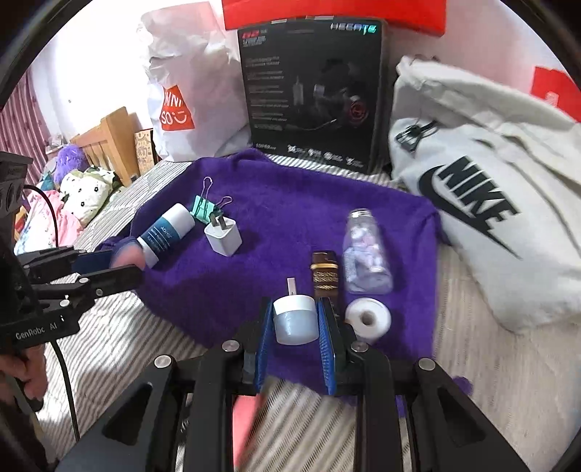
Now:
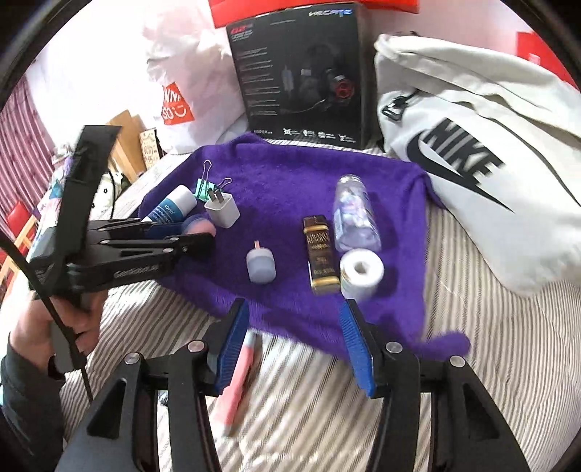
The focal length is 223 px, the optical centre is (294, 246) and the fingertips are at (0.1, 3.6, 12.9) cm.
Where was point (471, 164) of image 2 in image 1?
[485, 208]
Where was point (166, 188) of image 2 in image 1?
[161, 206]
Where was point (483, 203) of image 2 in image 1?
[493, 248]
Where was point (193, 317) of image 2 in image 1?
[194, 351]
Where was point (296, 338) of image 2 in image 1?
[303, 383]
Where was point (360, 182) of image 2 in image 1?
[372, 217]
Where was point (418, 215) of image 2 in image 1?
[428, 256]
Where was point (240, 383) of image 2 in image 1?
[248, 427]
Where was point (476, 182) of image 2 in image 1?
[488, 228]
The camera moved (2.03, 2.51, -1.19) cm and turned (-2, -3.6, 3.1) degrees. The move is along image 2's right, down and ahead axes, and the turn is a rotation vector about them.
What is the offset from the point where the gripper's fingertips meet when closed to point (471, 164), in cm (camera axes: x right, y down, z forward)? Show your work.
In image 1: (485, 208)
Lens distortion: too large to triangulate
Estimated depth ≈ 14.4 cm
Right of the camera ≈ 16.0 cm
Down from the camera ≈ -7.5 cm
From the fingertips = (right, down, depth) - fingertips = (16.0, -7.5, 14.4) - (0.1, 3.6, 12.9) = (15.9, -11.1, 1.5) cm
Between the fingers? no
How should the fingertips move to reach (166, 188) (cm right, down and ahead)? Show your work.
In image 1: (161, 206)
Lens distortion: too large to triangulate
Estimated depth ≈ 27.7 cm
Right of the camera ≈ -18.7 cm
Down from the camera ≈ -8.4 cm
From the fingertips = (right, down, depth) - fingertips = (-18.7, -8.4, 27.7) - (0.1, 3.6, 12.9) = (-18.8, -12.0, 14.8) cm
Between the fingers? no
